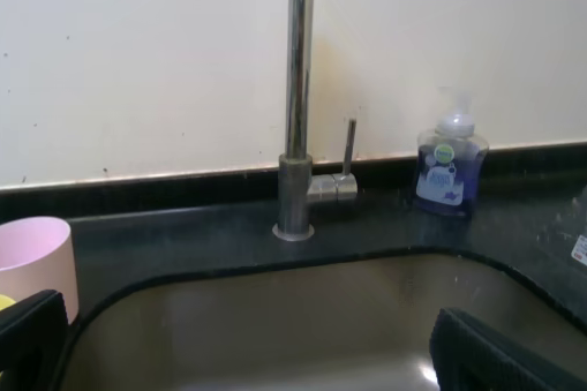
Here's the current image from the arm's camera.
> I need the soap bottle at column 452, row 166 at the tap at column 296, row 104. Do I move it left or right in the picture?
left
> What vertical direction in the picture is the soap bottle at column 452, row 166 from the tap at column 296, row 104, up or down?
down
